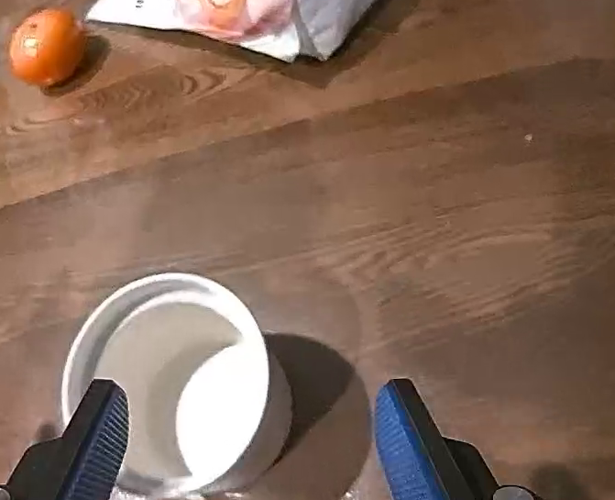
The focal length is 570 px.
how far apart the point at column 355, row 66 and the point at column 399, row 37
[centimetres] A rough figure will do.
~4 cm
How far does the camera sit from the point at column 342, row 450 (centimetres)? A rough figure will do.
Estimated at 23 cm.
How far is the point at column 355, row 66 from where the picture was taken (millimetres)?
It's roughly 322 mm from the lens.
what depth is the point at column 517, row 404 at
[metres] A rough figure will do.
Close to 0.22 m.
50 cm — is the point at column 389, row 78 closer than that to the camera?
Yes
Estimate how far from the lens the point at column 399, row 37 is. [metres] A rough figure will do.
0.33 m or so.
